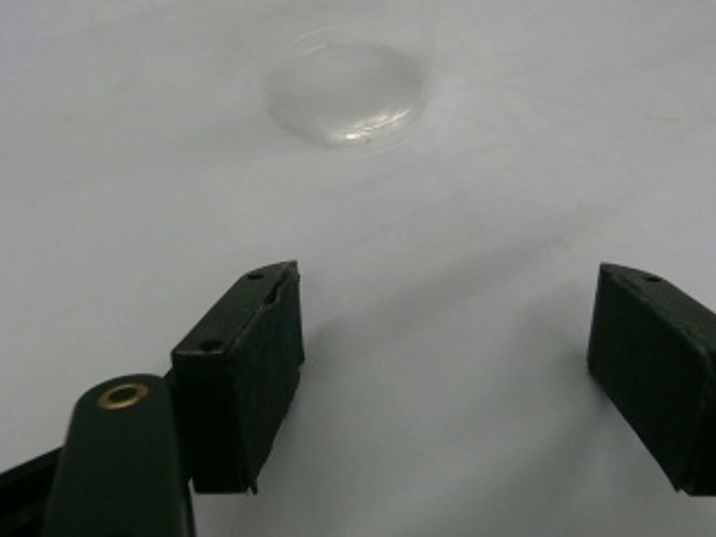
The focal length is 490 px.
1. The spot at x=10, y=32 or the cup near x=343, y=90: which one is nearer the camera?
cup near x=343, y=90
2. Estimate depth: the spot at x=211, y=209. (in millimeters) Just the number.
134
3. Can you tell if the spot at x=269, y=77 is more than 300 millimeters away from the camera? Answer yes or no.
no
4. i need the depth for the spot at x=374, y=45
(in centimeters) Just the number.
16.5
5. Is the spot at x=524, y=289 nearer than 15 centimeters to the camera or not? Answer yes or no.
yes
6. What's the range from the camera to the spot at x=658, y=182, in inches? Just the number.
5.1
